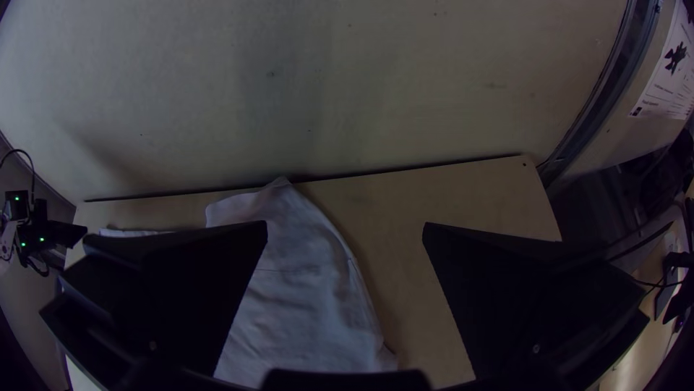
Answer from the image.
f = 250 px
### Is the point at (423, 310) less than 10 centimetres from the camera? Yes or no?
No.

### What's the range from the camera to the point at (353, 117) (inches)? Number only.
11.7

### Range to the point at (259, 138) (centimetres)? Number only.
31.8

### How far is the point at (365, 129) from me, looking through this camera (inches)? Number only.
12.4

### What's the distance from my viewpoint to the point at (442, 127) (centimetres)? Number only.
31.5

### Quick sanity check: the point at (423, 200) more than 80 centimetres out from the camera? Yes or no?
No.

